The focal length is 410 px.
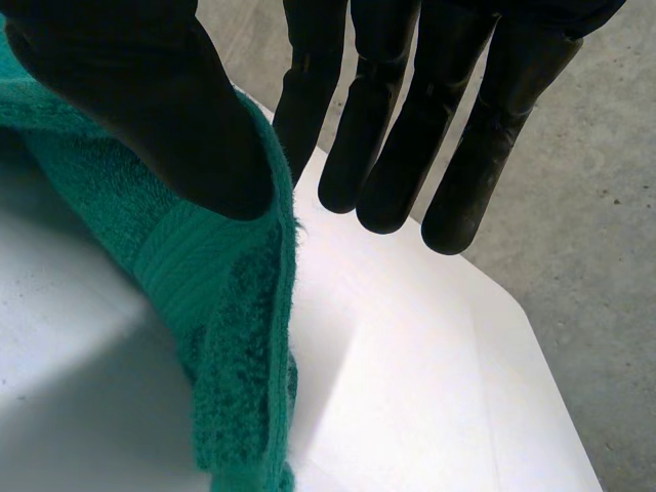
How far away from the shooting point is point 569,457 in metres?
0.344

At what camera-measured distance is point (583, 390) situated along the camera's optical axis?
703 mm

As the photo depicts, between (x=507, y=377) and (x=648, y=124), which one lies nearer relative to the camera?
(x=507, y=377)

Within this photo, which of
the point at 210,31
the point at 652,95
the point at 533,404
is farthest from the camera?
the point at 210,31

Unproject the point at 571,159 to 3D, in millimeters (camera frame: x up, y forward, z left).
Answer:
(125, 603, -372)

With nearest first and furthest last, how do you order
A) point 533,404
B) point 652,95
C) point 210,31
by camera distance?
point 533,404
point 652,95
point 210,31

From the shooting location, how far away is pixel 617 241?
0.619m

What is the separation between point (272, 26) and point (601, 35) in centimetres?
48.3

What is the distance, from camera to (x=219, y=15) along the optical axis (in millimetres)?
673

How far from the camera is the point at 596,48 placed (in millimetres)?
555

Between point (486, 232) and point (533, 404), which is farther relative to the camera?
point (486, 232)

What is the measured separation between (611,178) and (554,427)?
0.412 meters

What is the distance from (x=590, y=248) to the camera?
2.071 feet

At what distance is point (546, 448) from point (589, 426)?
1.701 ft

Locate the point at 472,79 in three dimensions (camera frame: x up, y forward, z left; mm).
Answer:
(245, 603, -222)

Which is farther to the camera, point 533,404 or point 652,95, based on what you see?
point 652,95

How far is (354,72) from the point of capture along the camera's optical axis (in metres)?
0.643

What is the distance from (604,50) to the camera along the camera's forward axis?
0.553 metres

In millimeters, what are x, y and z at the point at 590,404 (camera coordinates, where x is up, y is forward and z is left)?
(-286, 707, -471)

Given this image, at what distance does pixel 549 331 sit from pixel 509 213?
0.221 meters

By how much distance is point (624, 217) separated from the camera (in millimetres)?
607

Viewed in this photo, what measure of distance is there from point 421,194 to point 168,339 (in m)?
0.569

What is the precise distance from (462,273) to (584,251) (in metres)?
0.217
